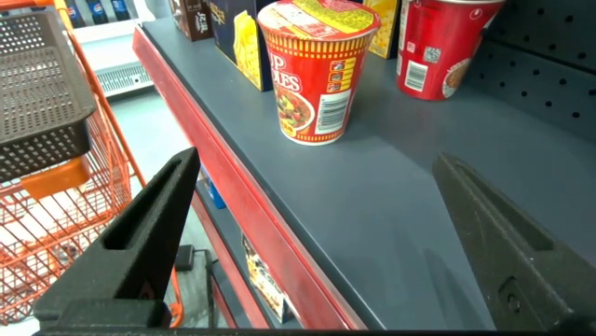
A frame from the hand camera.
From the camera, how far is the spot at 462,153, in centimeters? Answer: About 28.6 centimeters
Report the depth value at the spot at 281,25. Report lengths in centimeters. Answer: About 23.4 centimeters
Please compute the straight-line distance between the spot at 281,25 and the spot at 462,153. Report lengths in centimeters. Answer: About 20.0 centimeters
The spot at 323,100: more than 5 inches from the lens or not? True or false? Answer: True
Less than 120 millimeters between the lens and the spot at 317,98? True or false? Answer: False
